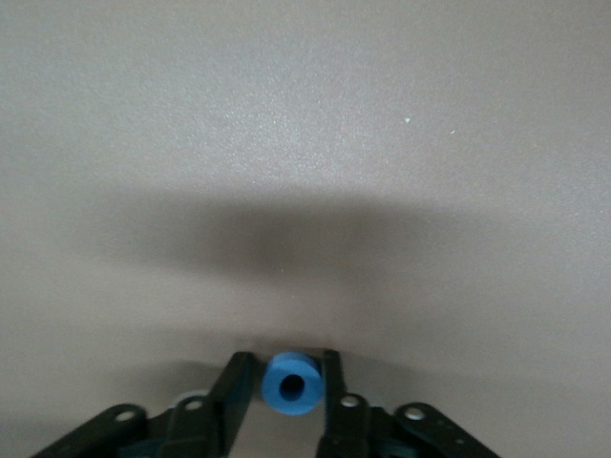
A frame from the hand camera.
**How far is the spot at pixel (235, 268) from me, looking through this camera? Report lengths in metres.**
0.149

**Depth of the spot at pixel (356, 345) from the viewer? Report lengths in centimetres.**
15.3

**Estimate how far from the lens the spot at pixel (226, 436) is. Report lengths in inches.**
4.8

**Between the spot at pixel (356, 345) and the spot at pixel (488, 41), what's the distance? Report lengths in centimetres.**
13.0

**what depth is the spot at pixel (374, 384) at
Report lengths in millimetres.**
156

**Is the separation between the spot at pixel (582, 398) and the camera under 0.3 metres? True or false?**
True

